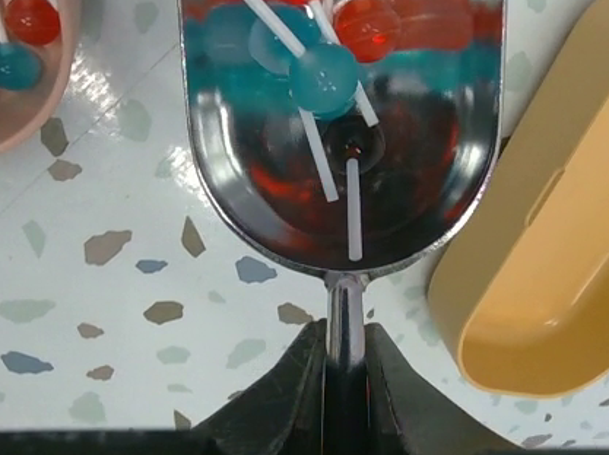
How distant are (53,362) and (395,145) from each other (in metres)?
0.188

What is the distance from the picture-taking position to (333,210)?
0.425ft

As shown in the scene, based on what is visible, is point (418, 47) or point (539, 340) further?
point (539, 340)

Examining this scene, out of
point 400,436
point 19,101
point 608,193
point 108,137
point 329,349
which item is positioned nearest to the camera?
point 400,436

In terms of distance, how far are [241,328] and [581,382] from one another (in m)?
0.169

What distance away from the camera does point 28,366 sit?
247mm

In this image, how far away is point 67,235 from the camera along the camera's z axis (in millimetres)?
221

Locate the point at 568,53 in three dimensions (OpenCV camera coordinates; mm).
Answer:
(100, -66, 213)

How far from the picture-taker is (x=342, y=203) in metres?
0.129

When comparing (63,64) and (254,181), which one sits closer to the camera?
(254,181)

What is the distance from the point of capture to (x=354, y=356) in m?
0.111

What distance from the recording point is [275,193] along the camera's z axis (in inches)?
5.13

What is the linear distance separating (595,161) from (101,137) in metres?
0.206

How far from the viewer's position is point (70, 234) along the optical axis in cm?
22.1

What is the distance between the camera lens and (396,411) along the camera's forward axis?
0.270 feet

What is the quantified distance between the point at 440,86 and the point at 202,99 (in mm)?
54

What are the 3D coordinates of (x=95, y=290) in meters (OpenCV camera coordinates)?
(-0.083, 0.026, 0.236)

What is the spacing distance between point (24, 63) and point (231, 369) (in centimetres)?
15.8

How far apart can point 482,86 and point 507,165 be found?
4.17 inches

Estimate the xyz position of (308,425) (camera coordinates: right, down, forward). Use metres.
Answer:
(0.001, 0.028, 0.079)

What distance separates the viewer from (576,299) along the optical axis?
29.1cm

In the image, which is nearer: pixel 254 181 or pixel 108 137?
pixel 254 181

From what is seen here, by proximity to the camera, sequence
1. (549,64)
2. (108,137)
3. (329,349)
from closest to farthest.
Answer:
(329,349) → (108,137) → (549,64)
